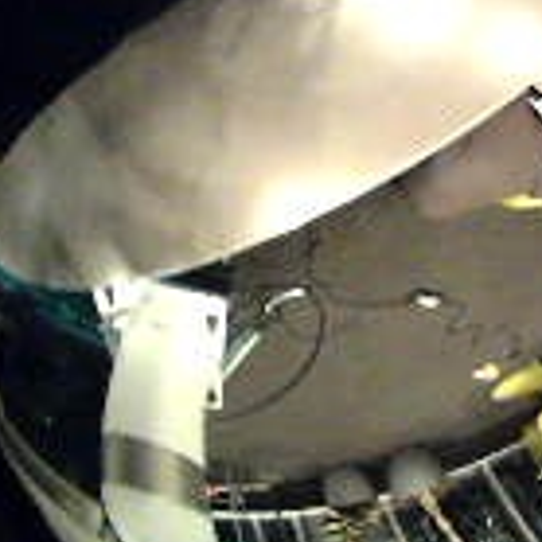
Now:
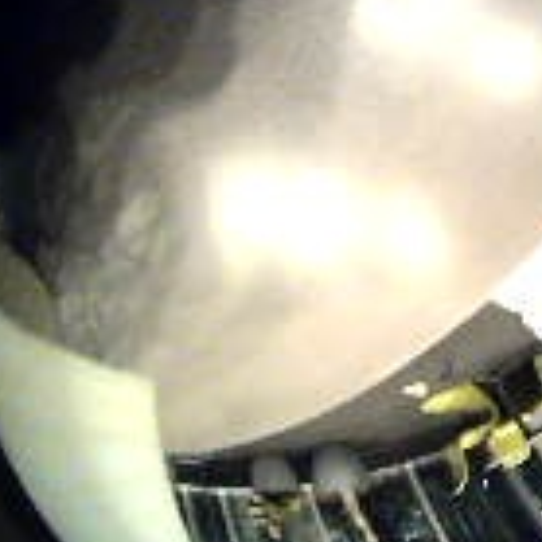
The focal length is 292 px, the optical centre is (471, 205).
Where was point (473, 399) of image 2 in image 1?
out of view
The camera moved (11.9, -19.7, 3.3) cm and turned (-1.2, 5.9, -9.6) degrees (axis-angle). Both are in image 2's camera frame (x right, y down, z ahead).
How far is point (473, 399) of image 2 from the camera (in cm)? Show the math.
In image 1: out of view, so can't triangulate
Depth ≈ 216.9 cm
